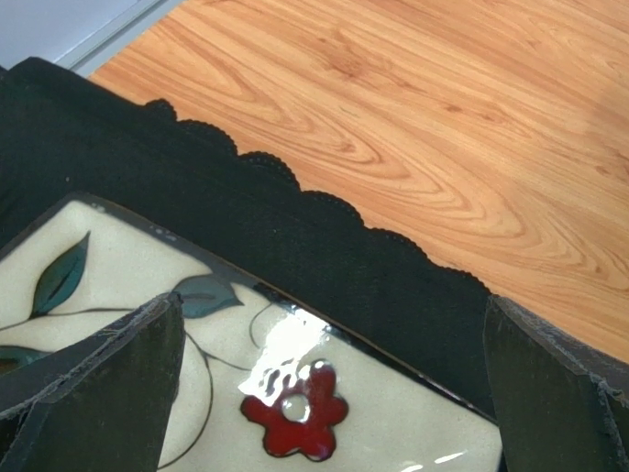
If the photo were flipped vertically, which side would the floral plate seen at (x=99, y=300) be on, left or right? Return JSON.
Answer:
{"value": "left"}
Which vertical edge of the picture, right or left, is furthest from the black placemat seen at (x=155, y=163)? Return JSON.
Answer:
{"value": "right"}
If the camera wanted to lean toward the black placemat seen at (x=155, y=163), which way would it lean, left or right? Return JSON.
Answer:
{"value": "left"}
